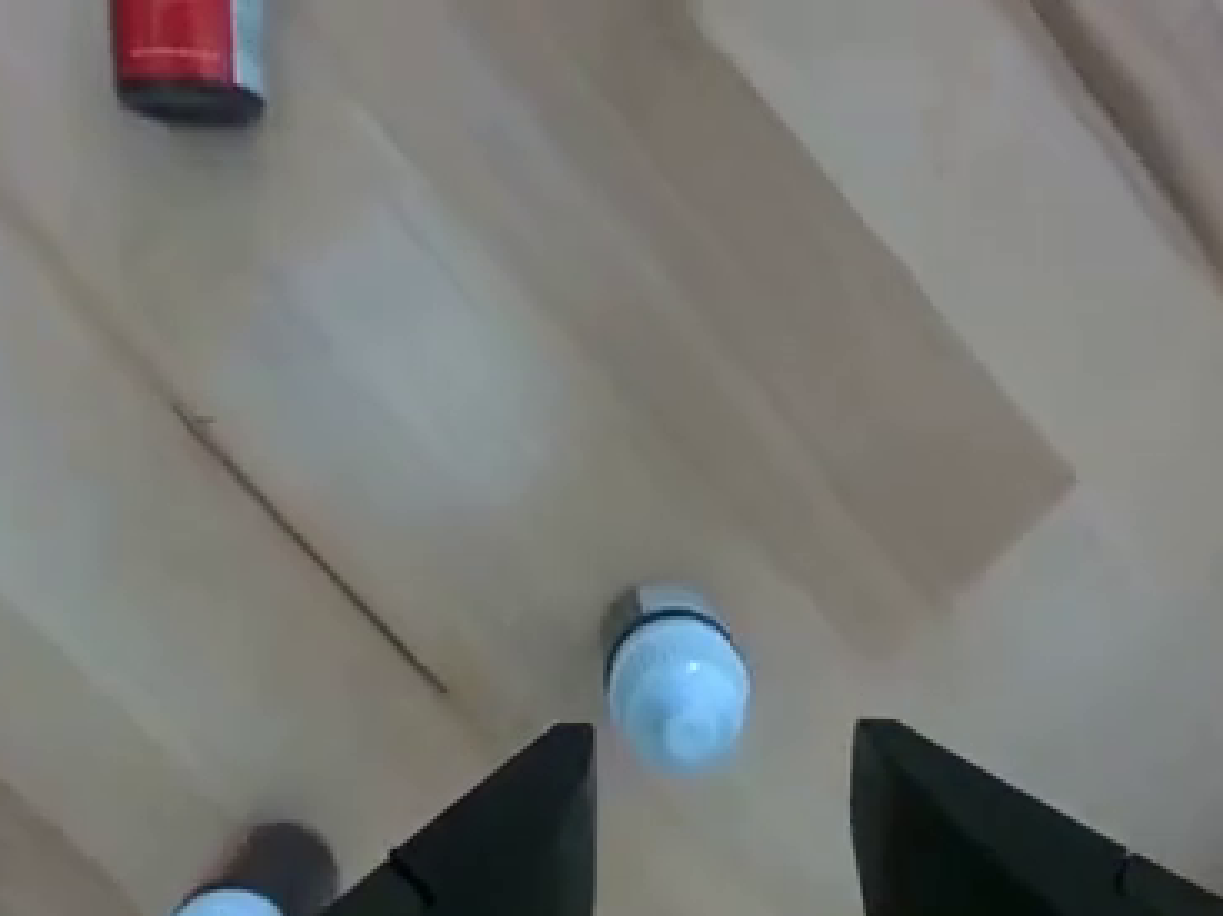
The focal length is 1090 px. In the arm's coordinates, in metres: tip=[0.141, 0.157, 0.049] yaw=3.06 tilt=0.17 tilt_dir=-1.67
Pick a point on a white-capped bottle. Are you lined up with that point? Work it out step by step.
White-capped bottle: at (674, 677)
Where the gripper would land: (731, 710)
Error right in the image ≈ -0.006 m
Error up in the image ≈ 0.003 m
Image right, in the arm's axes = (cos(yaw), sin(yaw)) = (cos(3.06), sin(3.06)) = (-0.997, 0.082)
Image up, in the arm's axes = (-sin(yaw), cos(yaw)) = (-0.082, -0.997)
Move = error right × image right + error up × image up = -0.006 × (-0.997, 0.082) + 0.003 × (-0.082, -0.997) = (0.006, -0.003) m
Goal = tip + move = (0.141, 0.157) + (0.006, -0.003) = (0.147, 0.154) m
Distance to move = √(0.006² + (-0.003)²) = 0.007 m
Lined up (within 0.02 m)? 0.007 < 0.02, so yes
